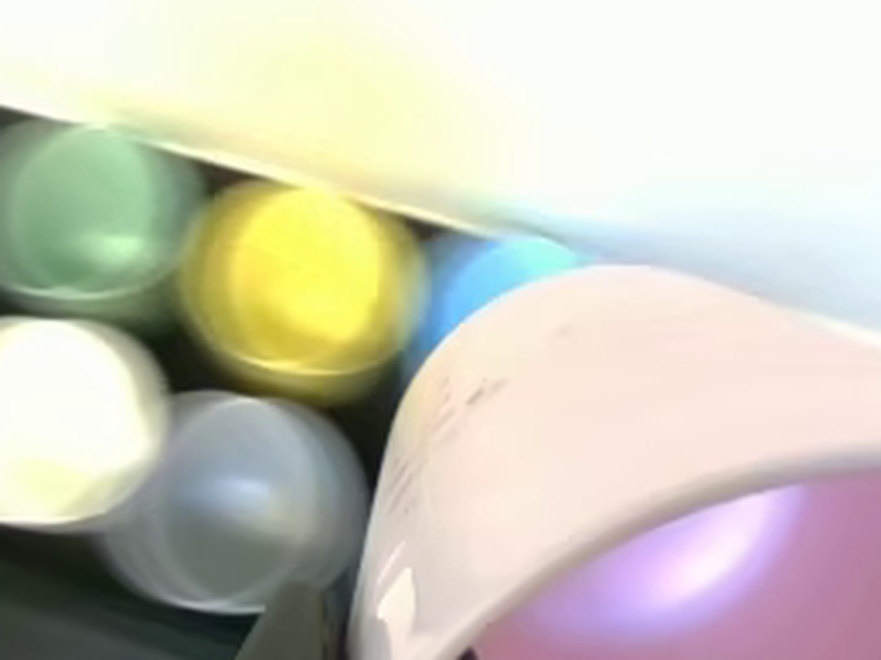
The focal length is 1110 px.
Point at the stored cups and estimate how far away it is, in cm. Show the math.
Position in the image: (239, 498)
Opposite edges: (185, 608), (304, 410)
Size in the image = sqrt((304 - 185)^2 + (608 - 410)^2) = 231 px
Physical size: about 7.9 cm
Distance = focal length * physical size / size in the image = 1110 * 7.9 / 231 = 38.0 cm
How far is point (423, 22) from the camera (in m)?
0.35
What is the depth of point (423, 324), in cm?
40.4
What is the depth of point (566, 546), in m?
0.07
